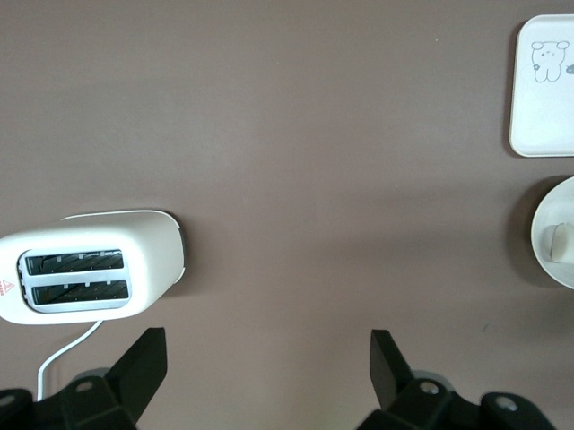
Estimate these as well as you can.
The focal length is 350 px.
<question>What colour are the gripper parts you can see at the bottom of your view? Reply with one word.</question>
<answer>Black</answer>
<question>Say the depth of the plate at <545, 224>. [centimetres] Roughly is fine.</question>
<answer>60 centimetres</answer>
<question>From where this photo was taken, how far away is the spot at <104, 65> in centimetres? Roughly is fine.</question>
<answer>56 centimetres</answer>
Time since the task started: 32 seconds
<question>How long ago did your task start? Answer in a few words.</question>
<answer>32 seconds ago</answer>
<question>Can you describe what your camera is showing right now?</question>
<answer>I see a white two-slot toaster on the left of a plain greyish-brown surface, a white tray and a round white item at the right edge, and black gripper parts at the bottom.</answer>
<question>What's the camera's distance to the spot at <217, 412> in centimetres? Roughly is fine.</question>
<answer>65 centimetres</answer>
<question>How far does the camera sit from the cream toaster at <91, 278> in centimetres? Roughly is fine.</question>
<answer>48 centimetres</answer>
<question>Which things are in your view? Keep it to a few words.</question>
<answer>Toaster with cord, tray, round white item, gripper fingers</answer>
